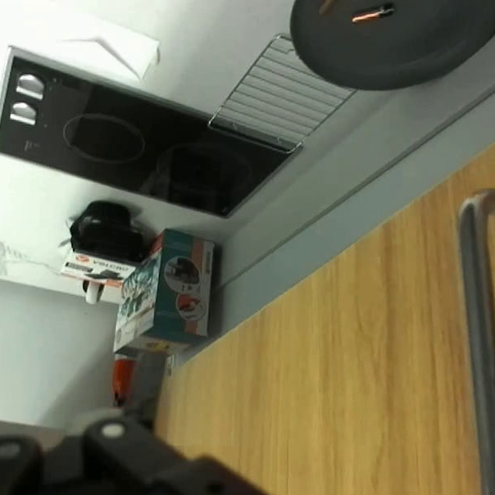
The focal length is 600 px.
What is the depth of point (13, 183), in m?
1.277
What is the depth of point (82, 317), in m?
1.868
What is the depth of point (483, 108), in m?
0.787
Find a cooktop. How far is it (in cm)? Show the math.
Pixel: (95, 129)
Edges: (1, 100), (265, 180)
Size in the image = sqrt((265 - 1)**2 + (180 - 100)**2) = 276 px
True size ~ 50.6 cm
Depth = focal length * true size / size in the image = 600 * 50.6 / 276 = 110.0 cm
